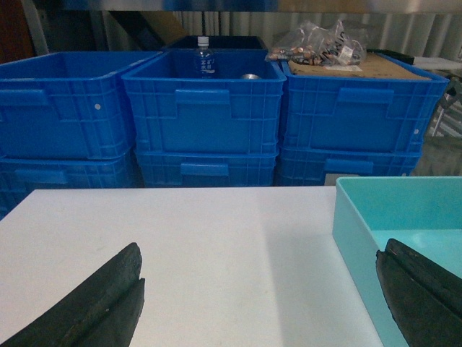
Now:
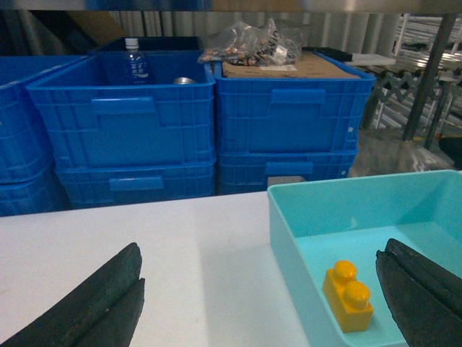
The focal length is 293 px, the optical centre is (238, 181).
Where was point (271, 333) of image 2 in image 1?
[336, 312]
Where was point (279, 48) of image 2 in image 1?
[344, 48]
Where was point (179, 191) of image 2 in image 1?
[241, 180]
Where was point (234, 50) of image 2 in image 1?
[300, 49]
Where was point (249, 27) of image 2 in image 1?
[316, 27]
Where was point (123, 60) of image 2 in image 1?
[194, 56]
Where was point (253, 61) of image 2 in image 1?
[318, 61]
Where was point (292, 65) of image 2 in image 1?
[357, 66]
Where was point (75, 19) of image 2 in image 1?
[146, 18]
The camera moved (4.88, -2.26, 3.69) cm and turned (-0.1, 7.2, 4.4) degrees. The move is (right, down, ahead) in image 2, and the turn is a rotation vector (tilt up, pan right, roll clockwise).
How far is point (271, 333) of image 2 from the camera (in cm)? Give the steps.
In image 1: (336, 312)
Lens distortion: small
Without the rotation = (336, 312) rotated by (0.1, -7.2, -4.4) degrees = (306, 301)
Disparity in x = 306 − 271 = 35 px
Pixels from centre = 306 − 238 = 68 px
Depth = (focal length × move right − pixels from centre × move ahead) ÷ disparity = (293 × 4.88 − 68 × 3.69) ÷ 35 = (1429.84 − 250.92) ÷ 35 = 1178.92 ÷ 35 = 33.7 cm
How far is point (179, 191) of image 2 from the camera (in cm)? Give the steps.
In image 1: (241, 180)
Lens distortion: small
Without the rotation = (241, 180) rotated by (0.1, -7.2, -4.4) degrees = (204, 181)
Disparity in x = 204 − 179 = 25 px
Pixels from centre = 204 − 238 = -34 px
Depth = (focal length × move right − pixels from centre × move ahead) ÷ disparity = (293 × 4.88 − (-34) × 3.69) ÷ 25 = (1429.84 − (-125.46)) ÷ 25 = 1555.3 ÷ 25 = 62.2 cm
